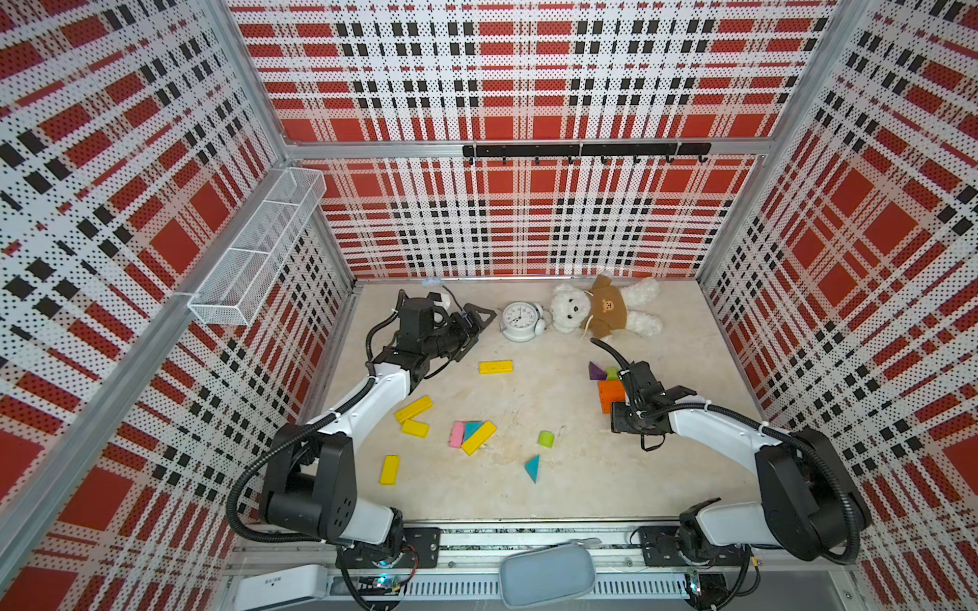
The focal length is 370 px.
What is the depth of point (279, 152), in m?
0.894
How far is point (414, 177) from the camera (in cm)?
99.5
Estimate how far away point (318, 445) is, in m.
0.466
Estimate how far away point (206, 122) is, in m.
0.700
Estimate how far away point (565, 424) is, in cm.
91.8
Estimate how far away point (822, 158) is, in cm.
79.6
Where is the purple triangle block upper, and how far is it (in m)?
(595, 373), 0.997 m
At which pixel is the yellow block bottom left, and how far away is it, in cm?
(390, 465), 85.0 cm
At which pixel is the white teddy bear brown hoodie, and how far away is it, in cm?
(608, 305), 106.3 cm
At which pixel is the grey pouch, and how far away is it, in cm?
(533, 576), 69.2 cm
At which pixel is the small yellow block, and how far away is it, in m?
(414, 428), 0.907 m
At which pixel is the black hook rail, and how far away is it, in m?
(670, 150), 0.906 m
